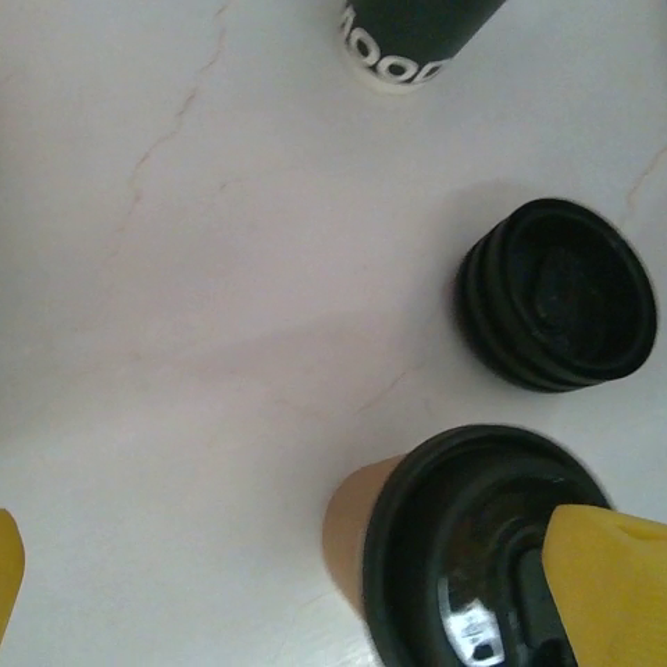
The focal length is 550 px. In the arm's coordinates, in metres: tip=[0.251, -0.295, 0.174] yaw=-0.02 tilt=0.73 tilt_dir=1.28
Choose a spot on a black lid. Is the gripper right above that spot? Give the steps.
Black lid: pixel (456, 594)
Going straight down, the gripper lands at: (201, 499)
Error right in the picture ≈ 0.057 m
Error up in the picture ≈ -0.022 m
Picture right, in the arm's axes = (cos(yaw), sin(yaw)) = (cos(-0.02), sin(-0.02)) = (1.000, -0.020)
Picture up, in the arm's axes = (-sin(yaw), cos(yaw)) = (0.020, 1.000)
Move = error right × picture right + error up × picture up = 0.057 × (1.000, -0.020) + (-0.022) × (0.020, 1.000) = (0.057, -0.023) m
Goal = tip + move = (0.251, -0.295) + (0.057, -0.023) = (0.308, -0.318) m
Distance to move = √(0.057² + (-0.023)²) = 0.061 m
Lined up (within 0.02 m)? 0.061 ≥ 0.02, so no
